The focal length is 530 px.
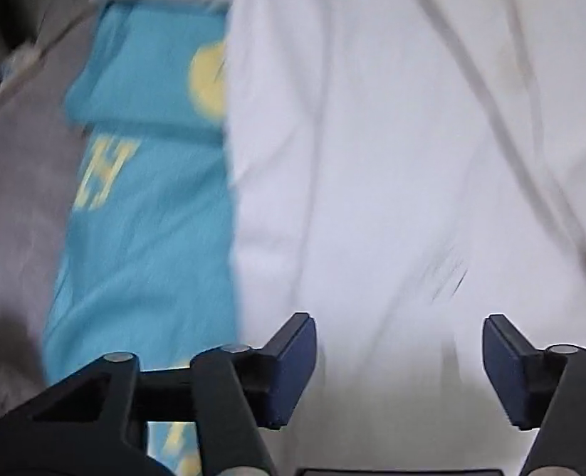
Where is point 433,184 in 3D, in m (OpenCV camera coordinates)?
(0.083, -0.031, 0.306)

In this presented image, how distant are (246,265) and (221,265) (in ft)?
0.049

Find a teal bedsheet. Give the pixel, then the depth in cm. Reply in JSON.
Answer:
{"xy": [146, 203], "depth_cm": 31.3}

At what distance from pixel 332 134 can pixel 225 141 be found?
0.066 metres

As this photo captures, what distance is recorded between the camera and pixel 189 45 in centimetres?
35.5

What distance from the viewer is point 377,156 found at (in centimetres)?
31.0

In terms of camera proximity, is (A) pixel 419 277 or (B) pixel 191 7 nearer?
(A) pixel 419 277

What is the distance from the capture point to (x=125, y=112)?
1.129ft

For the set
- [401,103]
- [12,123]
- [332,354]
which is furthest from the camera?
[12,123]

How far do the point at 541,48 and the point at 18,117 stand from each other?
80.9 cm

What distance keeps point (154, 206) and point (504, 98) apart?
0.234 m

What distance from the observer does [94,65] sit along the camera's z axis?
0.385 m

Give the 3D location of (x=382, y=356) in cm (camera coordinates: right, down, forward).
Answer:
(4.6, 6.4, 27.7)

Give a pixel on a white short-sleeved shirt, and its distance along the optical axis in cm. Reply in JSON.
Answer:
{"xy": [430, 72], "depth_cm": 33.2}

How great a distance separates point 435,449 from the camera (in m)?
0.263

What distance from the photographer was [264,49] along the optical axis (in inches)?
13.16

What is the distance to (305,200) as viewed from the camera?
303 millimetres

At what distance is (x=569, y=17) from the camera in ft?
1.148

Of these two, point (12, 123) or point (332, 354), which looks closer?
point (332, 354)
